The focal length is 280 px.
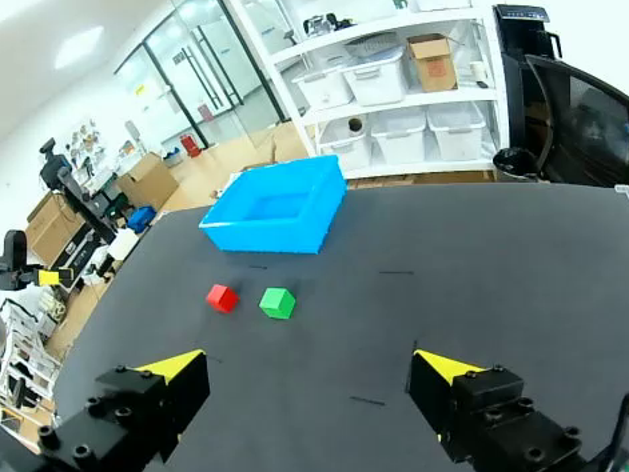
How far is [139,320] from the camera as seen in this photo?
0.477 meters

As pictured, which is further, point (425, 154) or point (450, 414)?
point (425, 154)

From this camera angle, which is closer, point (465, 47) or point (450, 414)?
point (450, 414)

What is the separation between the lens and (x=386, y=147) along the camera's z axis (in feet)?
4.883

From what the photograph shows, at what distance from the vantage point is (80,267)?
2.734 m

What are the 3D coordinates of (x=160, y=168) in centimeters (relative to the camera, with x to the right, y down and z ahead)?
(-195.4, -89.1, 316.5)

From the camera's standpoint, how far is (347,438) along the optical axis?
216 millimetres

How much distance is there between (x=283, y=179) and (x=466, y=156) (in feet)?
4.032

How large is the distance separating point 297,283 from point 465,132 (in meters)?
1.306

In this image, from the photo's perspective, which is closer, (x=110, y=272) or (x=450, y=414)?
(x=450, y=414)

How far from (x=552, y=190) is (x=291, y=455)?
0.494 metres

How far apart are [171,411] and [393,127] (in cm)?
163.5

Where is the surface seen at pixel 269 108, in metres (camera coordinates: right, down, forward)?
(-0.605, -1.704, 3.464)

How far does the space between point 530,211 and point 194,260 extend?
1.977ft

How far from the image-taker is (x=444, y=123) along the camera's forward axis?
1.318 m

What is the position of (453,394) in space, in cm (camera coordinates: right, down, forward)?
(4.3, 4.8, 6.9)

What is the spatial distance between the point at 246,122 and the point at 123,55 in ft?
8.463

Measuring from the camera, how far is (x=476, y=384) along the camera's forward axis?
0.064 meters

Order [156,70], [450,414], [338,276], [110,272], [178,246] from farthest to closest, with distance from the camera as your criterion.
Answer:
[156,70], [110,272], [178,246], [338,276], [450,414]

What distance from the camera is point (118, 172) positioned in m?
3.342

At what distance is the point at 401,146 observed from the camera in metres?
1.445

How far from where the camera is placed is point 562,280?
0.223 metres

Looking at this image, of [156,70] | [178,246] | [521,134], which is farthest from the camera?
[156,70]
